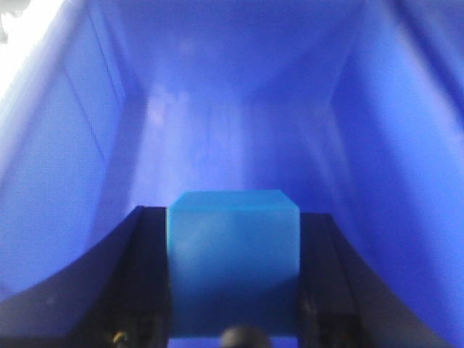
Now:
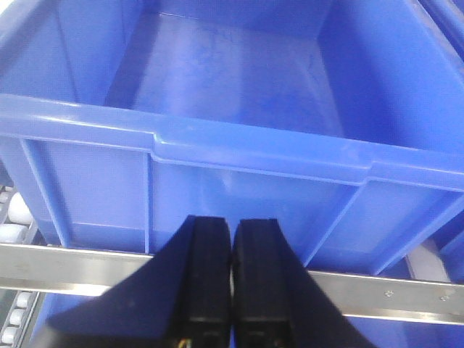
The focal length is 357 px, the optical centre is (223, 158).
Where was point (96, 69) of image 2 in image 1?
[66, 241]
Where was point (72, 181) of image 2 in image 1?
out of view
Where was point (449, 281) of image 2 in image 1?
out of view
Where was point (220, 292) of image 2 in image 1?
on the gripper
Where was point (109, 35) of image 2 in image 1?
[80, 182]
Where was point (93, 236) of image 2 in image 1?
out of view
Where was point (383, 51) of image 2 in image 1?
[419, 179]
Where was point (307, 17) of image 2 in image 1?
[317, 82]
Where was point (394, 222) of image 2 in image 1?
out of view
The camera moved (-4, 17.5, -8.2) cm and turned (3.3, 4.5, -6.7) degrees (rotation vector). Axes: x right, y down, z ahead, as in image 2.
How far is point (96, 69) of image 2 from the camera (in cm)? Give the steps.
In image 1: (66, 241)
Lens distortion: small
With the camera's turn undone = (66, 241) rotated by (-3.3, -4.5, 6.7) degrees = (18, 245)
Parallax in y = 245 - 69 = 176 px
Pixels from centre = 245 - 158 = 87 px
Depth = (focal length * move down - pixels from centre * move ahead) / parallax = (357 * 17.5 - 87 * (-8.2)) / 176 = (6247.5 - (-713.4)) / 176 = 6960.9 / 176 = 39.6 cm
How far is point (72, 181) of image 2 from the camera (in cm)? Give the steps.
In image 1: out of view, so can't triangulate
Depth by eye ≈ 23.9 cm
